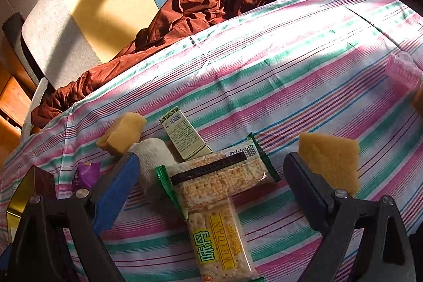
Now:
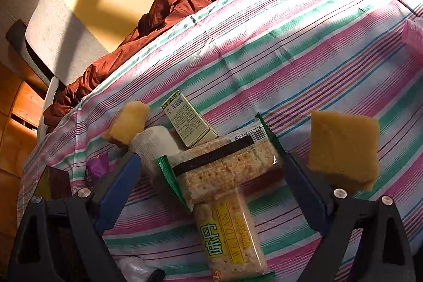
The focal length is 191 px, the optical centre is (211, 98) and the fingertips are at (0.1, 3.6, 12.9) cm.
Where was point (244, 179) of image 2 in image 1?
[237, 191]
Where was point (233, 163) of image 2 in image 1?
[227, 176]
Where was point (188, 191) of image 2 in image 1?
[185, 199]
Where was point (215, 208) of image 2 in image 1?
[208, 216]
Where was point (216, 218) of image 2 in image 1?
[209, 226]
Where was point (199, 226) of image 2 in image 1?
[192, 234]
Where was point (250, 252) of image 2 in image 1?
[240, 258]
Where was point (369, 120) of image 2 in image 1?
[351, 142]
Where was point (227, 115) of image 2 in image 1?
[221, 134]
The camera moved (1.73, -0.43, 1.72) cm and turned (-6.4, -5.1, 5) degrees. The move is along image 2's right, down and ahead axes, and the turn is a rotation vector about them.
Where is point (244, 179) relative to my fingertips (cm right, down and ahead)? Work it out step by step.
In image 1: (237, 191)
Lens distortion: noticeable, but triangulation still works here
With the camera's turn undone = (237, 191) rotated by (6.4, 5.1, -5) degrees = (260, 164)
Parallax in x = 260 - 244 = 16 px
Pixels from centre = 260 - 211 = 49 px
Depth = (focal length · move right - pixels from centre · move ahead) / parallax = (191 · 1.73 - 49 · 1.72) / 16 = (330.43 - 84.28) / 16 = 246.15 / 16 = 15.4 cm
Right of the camera ≈ 2.9 cm
Down from the camera ≈ 7.1 cm
From the fingertips = (right, down, depth) - fingertips = (2.9, 7.1, 15.4) - (0.1, 3.6, 12.9) = (2.8, 3.5, 2.5) cm
Between the fingers? no
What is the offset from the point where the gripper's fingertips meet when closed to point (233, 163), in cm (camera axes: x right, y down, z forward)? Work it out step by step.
In image 1: (227, 176)
Lens distortion: small
With the camera's turn undone = (227, 176) rotated by (6.4, 5.1, -5) degrees = (249, 151)
Parallax in x = 249 - 233 = 16 px
Pixels from centre = 249 - 211 = 38 px
Depth = (focal length · move right - pixels from centre · move ahead) / parallax = (191 · 1.73 - 38 · 1.72) / 16 = (330.43 - 65.36) / 16 = 265.07 / 16 = 16.6 cm
Right of the camera ≈ 2.1 cm
Down from the camera ≈ 5.9 cm
From the fingertips = (right, down, depth) - fingertips = (2.1, 5.9, 16.6) - (0.1, 3.6, 12.9) = (2.0, 2.3, 3.7) cm
Between the fingers? no
